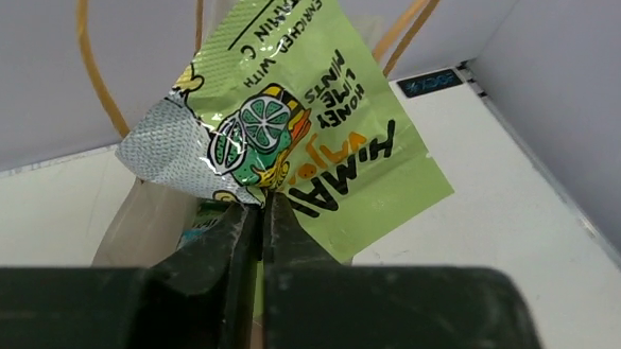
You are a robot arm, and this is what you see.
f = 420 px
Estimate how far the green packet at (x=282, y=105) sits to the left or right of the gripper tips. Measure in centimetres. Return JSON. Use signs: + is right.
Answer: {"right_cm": 0.7}
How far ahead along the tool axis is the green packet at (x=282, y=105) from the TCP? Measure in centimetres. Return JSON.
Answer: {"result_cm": 1.1}
